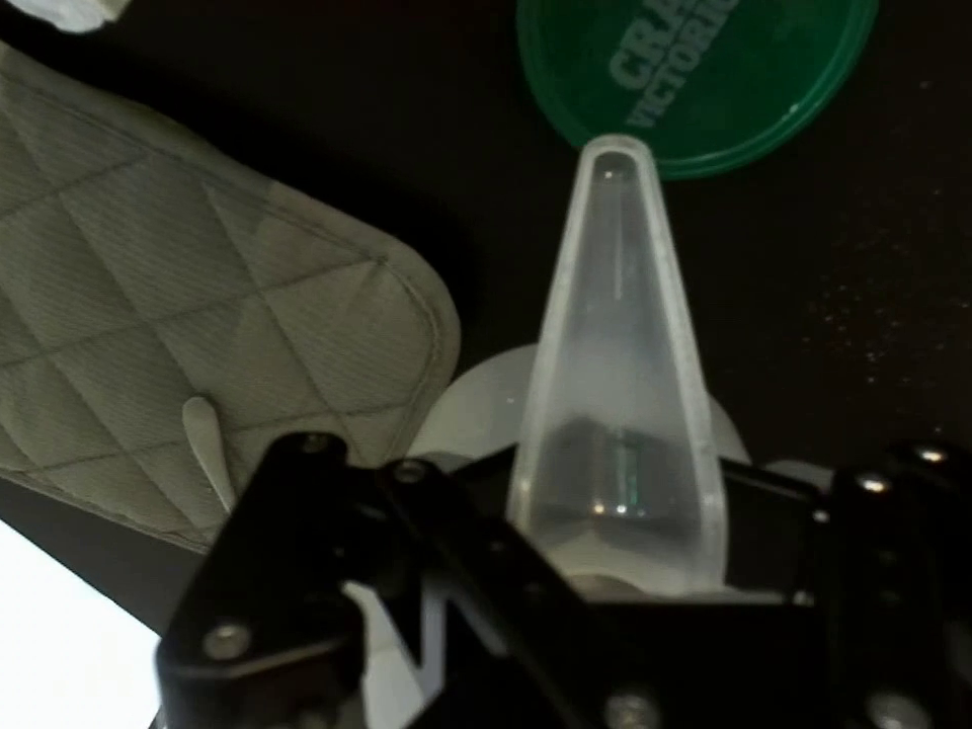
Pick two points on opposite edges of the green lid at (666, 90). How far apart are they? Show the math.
Physical size ≈ 8.0 cm
Endpoints: (531, 90), (838, 90)
Size in pixels = 838 − 531 = 307 px
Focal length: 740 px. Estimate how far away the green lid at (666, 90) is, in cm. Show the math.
Distance = focal length × physical size / size in pixels = 740 × 8.0 / 307 = 19.3 cm
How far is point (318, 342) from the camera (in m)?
0.259
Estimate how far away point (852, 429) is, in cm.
25.6
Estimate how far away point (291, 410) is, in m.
0.281
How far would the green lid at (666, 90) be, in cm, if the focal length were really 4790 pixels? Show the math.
Distance = focal length × physical size / size in pixels = 4790 × 8.0 / 307 = 124.8 cm
